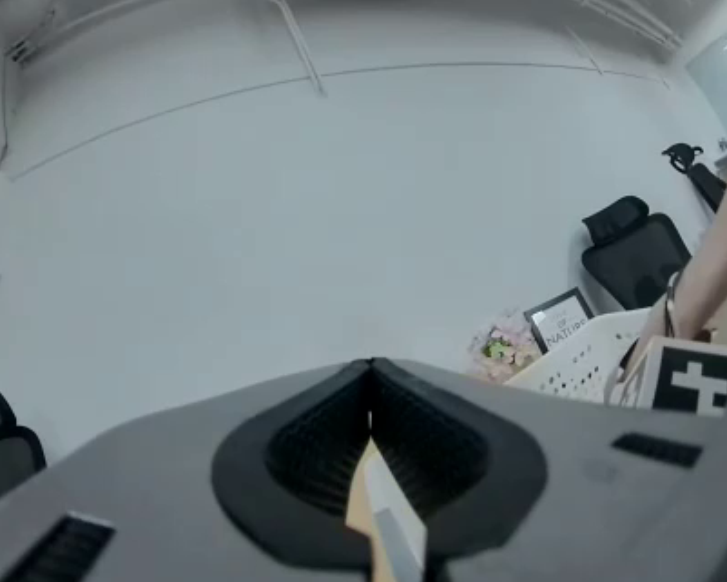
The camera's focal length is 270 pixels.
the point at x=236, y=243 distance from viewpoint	87.3 centimetres
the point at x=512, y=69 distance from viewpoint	121.5 centimetres
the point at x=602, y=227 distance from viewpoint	97.7 centimetres
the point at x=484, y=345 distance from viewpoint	69.2 centimetres
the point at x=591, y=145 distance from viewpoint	124.9 centimetres
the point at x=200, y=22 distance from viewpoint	89.8 centimetres
